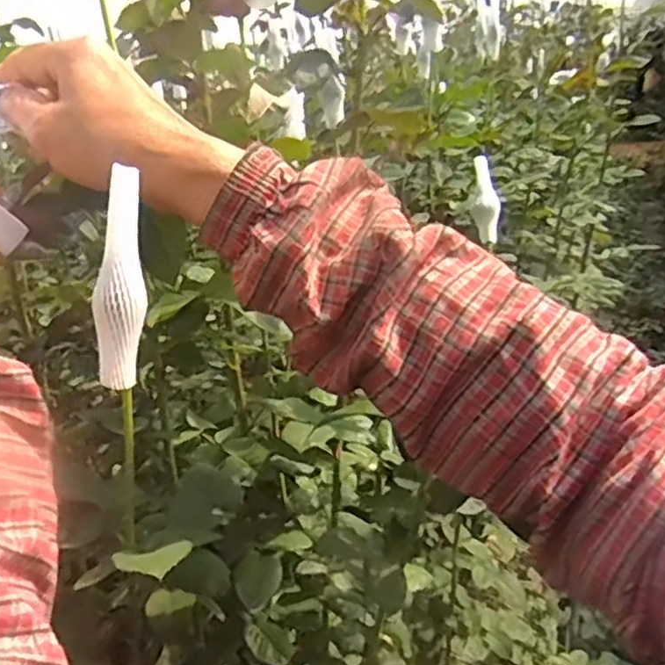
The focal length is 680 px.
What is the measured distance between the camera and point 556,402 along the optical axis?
0.972ft

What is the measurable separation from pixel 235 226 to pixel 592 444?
0.19 m

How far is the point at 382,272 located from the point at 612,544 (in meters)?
0.15

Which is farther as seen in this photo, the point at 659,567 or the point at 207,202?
the point at 207,202

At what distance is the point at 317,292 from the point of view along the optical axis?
31.8 centimetres

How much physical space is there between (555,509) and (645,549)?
3.8 centimetres

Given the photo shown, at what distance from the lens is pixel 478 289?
318mm

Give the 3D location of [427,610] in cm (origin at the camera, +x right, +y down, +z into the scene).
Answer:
(13.0, 38.5, 94.9)

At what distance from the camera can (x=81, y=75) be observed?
1.089 feet

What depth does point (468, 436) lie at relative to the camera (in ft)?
1.05

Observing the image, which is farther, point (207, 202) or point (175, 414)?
point (175, 414)

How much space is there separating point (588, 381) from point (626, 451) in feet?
0.11

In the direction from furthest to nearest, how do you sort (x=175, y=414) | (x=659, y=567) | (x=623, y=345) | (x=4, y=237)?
(x=175, y=414) → (x=4, y=237) → (x=623, y=345) → (x=659, y=567)

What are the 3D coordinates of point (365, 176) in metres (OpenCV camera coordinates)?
(0.016, -0.080, 0.348)

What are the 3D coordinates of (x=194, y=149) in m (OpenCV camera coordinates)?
(-0.067, -0.089, 0.326)

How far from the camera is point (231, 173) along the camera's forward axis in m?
0.32

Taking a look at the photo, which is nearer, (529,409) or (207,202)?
(529,409)

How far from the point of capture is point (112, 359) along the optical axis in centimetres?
30.7

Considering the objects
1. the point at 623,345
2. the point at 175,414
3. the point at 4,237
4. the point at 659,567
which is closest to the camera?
the point at 659,567

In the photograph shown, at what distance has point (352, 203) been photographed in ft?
1.12

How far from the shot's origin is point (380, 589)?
418mm

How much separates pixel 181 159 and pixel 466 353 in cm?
16.3

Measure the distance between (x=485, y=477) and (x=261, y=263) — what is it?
147 millimetres
